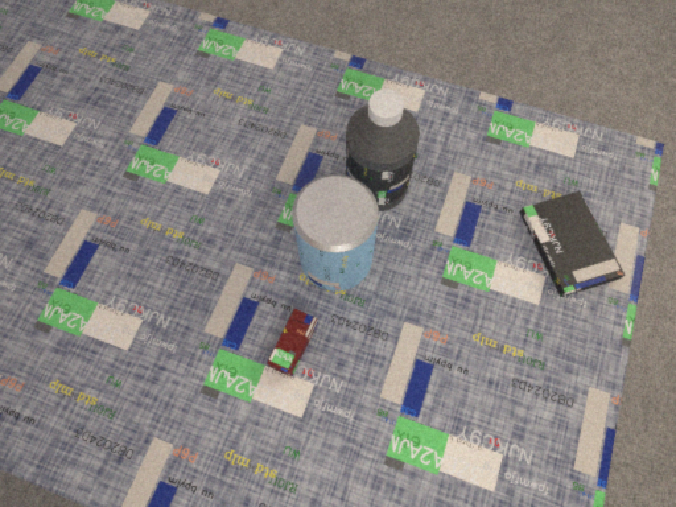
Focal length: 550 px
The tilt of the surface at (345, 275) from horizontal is 90°.
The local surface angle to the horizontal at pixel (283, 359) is 1°.
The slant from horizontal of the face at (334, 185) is 0°.
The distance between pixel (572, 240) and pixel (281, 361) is 316 millimeters.
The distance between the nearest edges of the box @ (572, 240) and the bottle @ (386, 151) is 121 millimeters.
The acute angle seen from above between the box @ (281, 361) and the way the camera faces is 25°.
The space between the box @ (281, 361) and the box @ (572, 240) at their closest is 239 millimeters.
